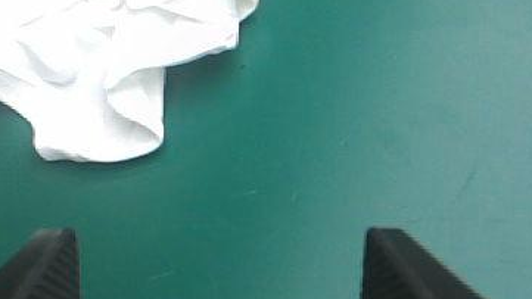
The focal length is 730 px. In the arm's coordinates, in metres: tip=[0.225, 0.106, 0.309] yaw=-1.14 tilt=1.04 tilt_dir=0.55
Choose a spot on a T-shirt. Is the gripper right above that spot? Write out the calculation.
T-shirt: at (30, 5)
Where the gripper would land: below the picture
Error right in the picture ≈ -0.170 m
Error up in the picture ≈ 0.303 m
Picture right, in the arm's axes = (cos(yaw), sin(yaw)) = (cos(-1.14), sin(-1.14)) = (0.418, -0.909)
Picture up, in the arm's axes = (-sin(yaw), cos(yaw)) = (0.909, 0.418)
Move = error right × picture right + error up × picture up = -0.170 × (0.418, -0.909) + 0.303 × (0.909, 0.418) = (0.204, 0.281) m
Target = tip + move = (0.225, 0.106) + (0.204, 0.281) = (0.429, 0.387) m
Distance to move = √(0.204² + 0.281²) = 0.347 m
Lined up (within 0.02 m)? 0.347 ≥ 0.02, so no
